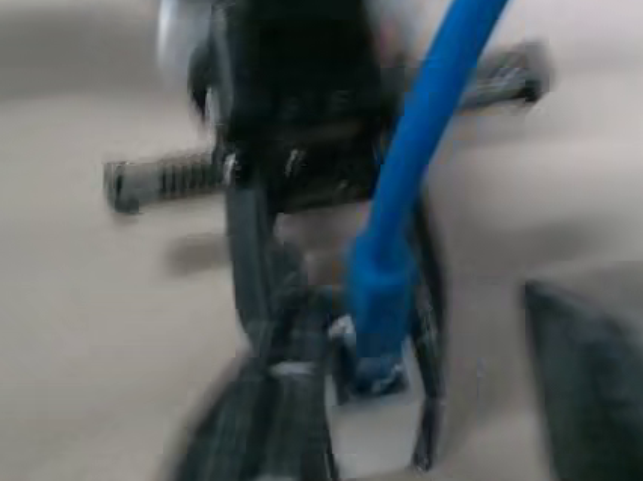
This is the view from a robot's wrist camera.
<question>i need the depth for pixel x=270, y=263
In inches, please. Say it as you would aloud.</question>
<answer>Five inches.</answer>
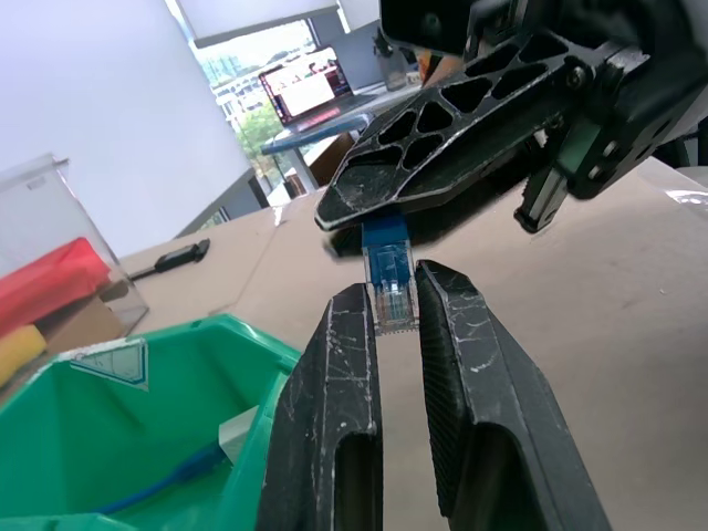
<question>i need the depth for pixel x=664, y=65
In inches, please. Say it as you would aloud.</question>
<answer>Four inches.</answer>
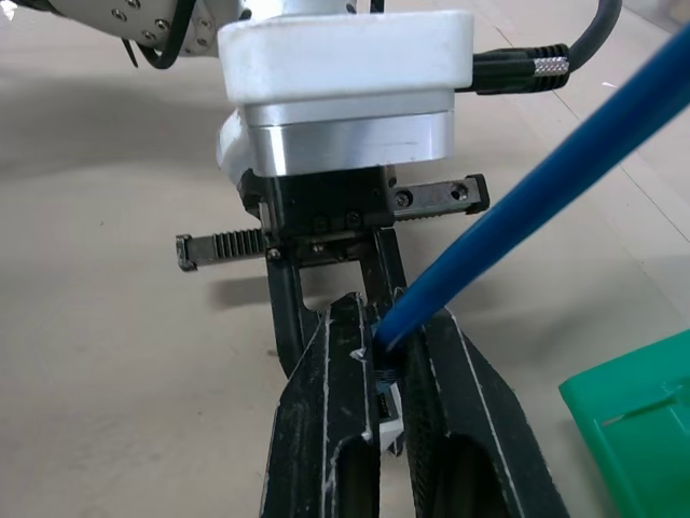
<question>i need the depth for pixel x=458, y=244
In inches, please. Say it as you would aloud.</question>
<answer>Two inches.</answer>
